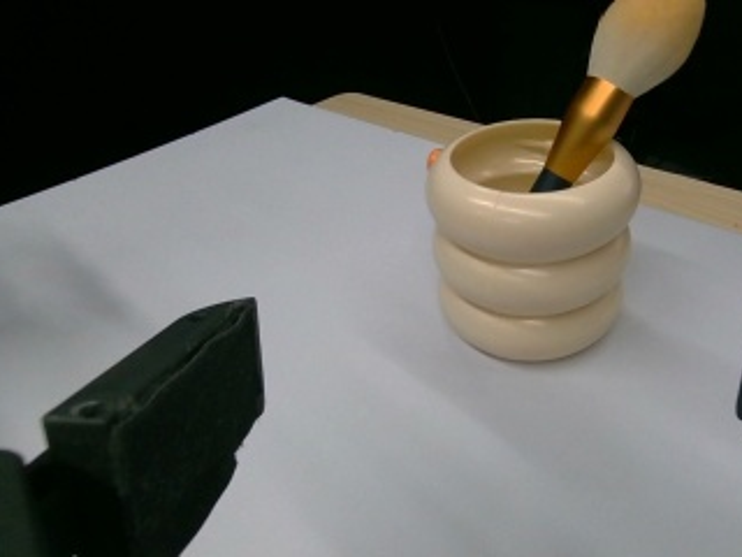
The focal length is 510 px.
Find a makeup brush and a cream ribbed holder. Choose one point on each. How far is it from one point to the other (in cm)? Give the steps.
Makeup brush: pixel (645, 33), depth ≈ 20.7 cm
Cream ribbed holder: pixel (529, 249), depth ≈ 21.4 cm
Difference across the image ≈ 10.1 cm
Depth difference = 21.4 - 20.7 = 0.7 cm
Distance = sqrt(difference across the image^2 + depth difference^2) = sqrt(10.1^2 + 0.7^2) = 10.1 cm
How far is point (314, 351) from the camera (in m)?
0.283
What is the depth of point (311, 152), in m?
0.489
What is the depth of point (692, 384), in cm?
24.1
